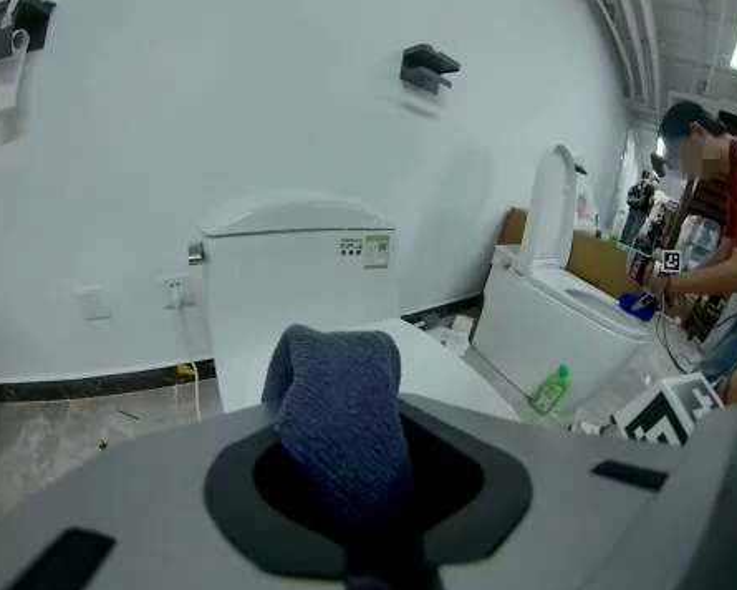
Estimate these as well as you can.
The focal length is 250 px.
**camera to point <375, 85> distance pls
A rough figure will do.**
23 inches

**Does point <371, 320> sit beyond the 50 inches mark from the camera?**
No

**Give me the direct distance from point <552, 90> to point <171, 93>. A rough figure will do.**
72 inches

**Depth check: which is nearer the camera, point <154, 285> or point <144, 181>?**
Point <144, 181>

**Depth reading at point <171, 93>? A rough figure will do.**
14 inches

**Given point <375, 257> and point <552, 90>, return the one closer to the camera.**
Point <375, 257>

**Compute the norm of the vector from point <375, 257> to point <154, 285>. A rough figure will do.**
23 inches

